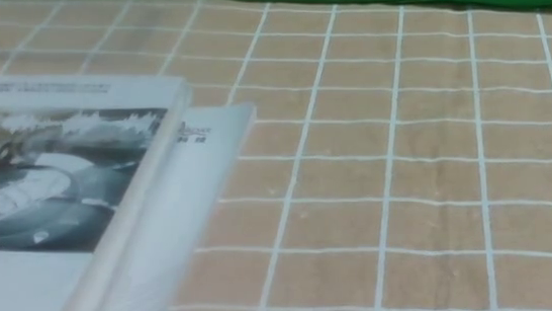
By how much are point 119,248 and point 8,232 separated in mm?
45

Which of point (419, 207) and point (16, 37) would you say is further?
point (16, 37)

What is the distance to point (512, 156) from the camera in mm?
447

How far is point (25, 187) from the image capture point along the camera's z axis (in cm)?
42.3

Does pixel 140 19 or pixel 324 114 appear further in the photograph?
pixel 140 19

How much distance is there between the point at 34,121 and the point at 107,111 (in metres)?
0.034

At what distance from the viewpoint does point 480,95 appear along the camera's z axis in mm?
500

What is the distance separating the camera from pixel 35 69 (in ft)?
1.850

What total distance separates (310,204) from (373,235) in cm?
3.7

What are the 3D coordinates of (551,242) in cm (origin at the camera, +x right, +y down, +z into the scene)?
(11.9, 3.8, 38.7)

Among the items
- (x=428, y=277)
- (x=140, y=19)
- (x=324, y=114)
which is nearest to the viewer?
(x=428, y=277)

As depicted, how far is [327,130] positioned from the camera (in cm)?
48.2

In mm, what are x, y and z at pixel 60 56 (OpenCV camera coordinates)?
(-128, -60, 573)

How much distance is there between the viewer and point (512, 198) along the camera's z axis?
0.417m

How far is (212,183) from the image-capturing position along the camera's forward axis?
1.455 ft

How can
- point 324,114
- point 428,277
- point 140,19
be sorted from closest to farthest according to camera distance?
point 428,277
point 324,114
point 140,19

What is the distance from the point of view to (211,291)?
38.0cm

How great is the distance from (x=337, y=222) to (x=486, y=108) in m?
0.128

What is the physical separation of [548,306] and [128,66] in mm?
301

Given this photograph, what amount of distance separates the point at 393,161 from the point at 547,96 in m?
0.108

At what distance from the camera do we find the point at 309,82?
0.524m

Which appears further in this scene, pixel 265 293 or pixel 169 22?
pixel 169 22

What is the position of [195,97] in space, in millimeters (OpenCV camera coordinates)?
(-44, -32, 519)
